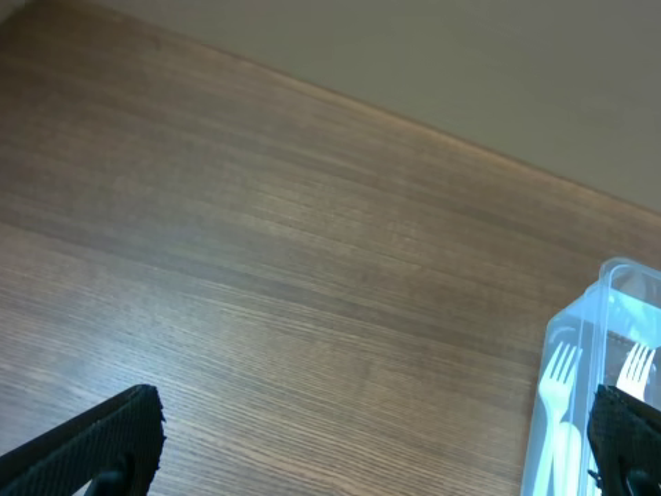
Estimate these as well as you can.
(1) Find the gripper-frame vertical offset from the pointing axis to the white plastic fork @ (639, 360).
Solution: In the gripper frame, the vertical correction needed to align with the white plastic fork @ (639, 360) is 0.202 m down.
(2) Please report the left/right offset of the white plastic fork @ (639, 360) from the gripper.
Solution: The left/right gap between the gripper fingers and the white plastic fork @ (639, 360) measures 0.244 m to the right.
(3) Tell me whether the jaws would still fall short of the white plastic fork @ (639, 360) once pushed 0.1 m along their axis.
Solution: yes
